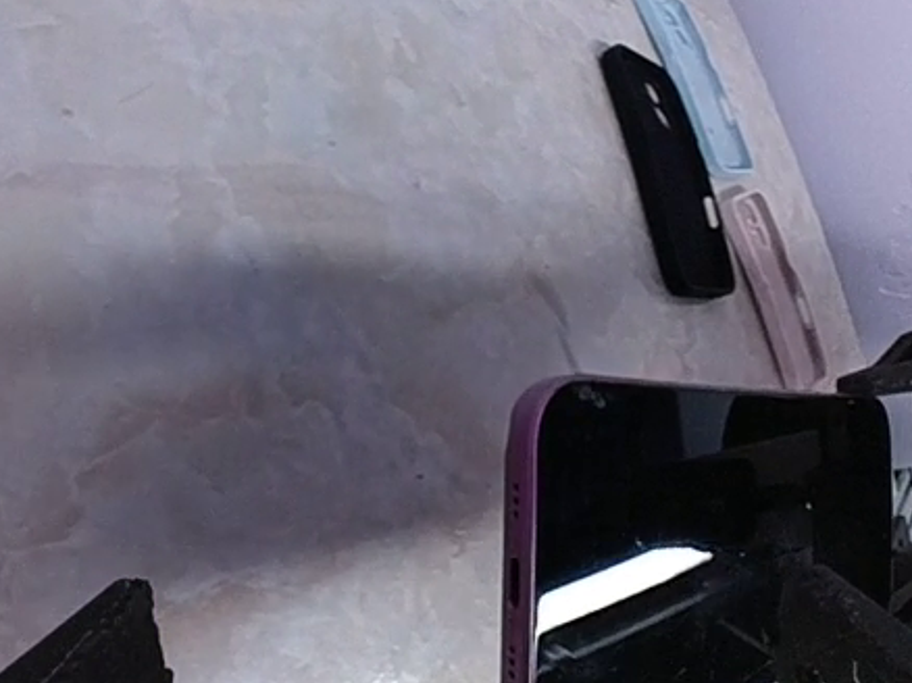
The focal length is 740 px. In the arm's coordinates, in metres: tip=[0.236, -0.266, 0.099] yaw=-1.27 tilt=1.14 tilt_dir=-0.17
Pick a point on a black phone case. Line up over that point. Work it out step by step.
Black phone case: at (669, 165)
Spot straight below the gripper: (193, 611)
Error right in the picture ≈ 0.255 m
Error up in the picture ≈ 0.244 m
Picture right, in the arm's axes = (cos(yaw), sin(yaw)) = (cos(-1.27), sin(-1.27)) = (0.296, -0.955)
Picture up, in the arm's axes = (-sin(yaw), cos(yaw)) = (0.955, 0.296)
Move = error right * picture right + error up * picture up = 0.255 * (0.296, -0.955) + 0.244 * (0.955, 0.296) = (0.308, -0.171) m
Goal = tip + move = (0.236, -0.266) + (0.308, -0.171) = (0.544, -0.437) m
Distance to move = sqrt(0.308^2 + (-0.171)^2) = 0.352 m
Lined up before the move (within 0.02 m)? 0.352 >= 0.02, so no
